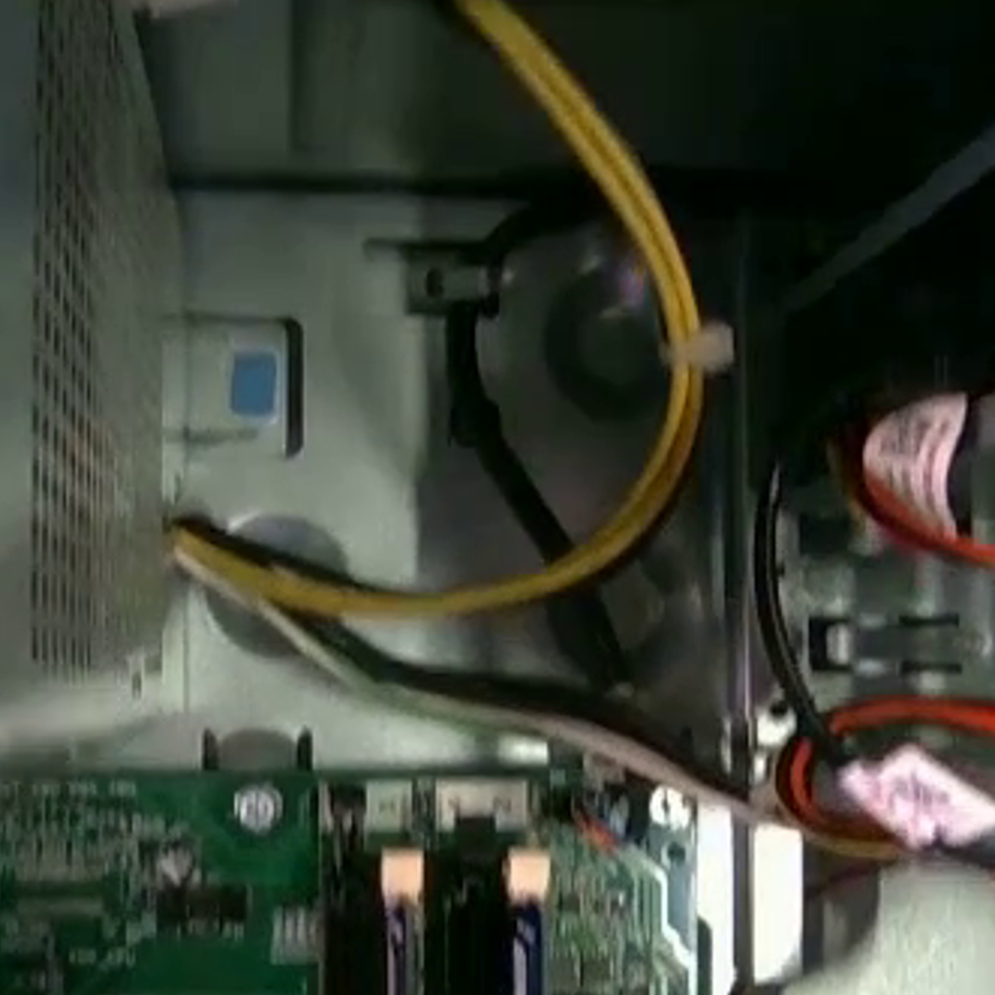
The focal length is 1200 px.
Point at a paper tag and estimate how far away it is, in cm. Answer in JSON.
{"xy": [906, 792], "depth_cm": 14.2}
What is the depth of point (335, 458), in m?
0.224
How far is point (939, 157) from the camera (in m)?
0.201
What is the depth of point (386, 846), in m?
0.209
